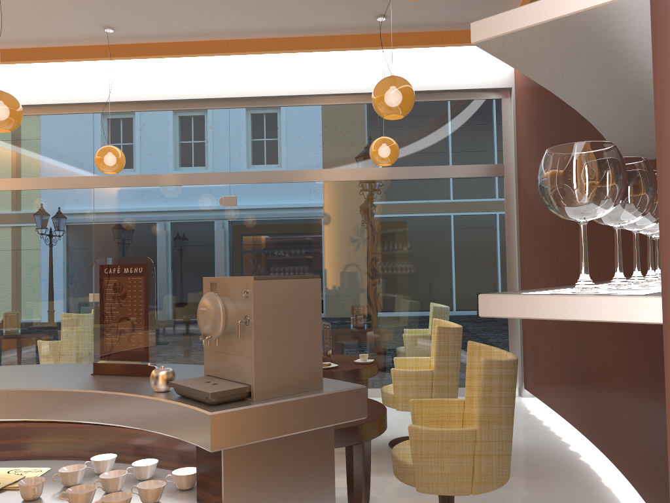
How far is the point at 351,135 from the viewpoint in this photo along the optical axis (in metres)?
6.77

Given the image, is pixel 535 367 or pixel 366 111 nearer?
pixel 535 367

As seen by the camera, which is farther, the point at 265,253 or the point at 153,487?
the point at 265,253

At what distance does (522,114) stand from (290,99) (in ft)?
8.63

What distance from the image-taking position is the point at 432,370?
4.48m

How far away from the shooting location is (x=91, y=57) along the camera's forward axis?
6410mm

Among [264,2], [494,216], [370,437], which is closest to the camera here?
[370,437]

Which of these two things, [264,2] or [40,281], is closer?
[264,2]

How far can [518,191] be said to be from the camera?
21.5ft

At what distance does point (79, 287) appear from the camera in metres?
6.87

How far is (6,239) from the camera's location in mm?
6936

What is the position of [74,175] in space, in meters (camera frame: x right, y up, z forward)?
(-3.10, 0.91, 6.92)

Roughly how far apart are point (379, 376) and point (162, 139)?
3.76 meters

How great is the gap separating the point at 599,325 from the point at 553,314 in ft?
12.4

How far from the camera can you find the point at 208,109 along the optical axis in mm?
6864

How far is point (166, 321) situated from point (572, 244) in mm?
4504

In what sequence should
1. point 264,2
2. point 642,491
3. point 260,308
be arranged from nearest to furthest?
point 260,308 < point 642,491 < point 264,2

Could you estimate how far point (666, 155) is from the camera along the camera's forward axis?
2.37 ft

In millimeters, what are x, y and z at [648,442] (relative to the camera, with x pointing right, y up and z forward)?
(1733, -1056, 3212)

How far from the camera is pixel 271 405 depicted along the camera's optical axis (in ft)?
5.14

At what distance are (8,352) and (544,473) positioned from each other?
605 cm

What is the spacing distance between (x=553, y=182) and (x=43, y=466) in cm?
187

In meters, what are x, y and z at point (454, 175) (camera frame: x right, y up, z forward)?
(1.37, 0.88, 6.68)
